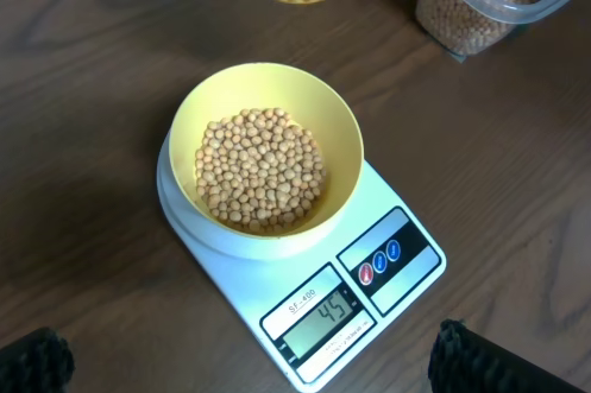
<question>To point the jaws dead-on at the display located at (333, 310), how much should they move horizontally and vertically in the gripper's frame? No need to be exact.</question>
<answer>right 2 inches; down 4 inches</answer>
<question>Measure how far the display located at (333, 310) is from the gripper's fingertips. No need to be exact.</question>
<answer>7 inches</answer>
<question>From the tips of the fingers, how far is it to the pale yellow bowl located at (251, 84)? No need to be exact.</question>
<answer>8 inches</answer>
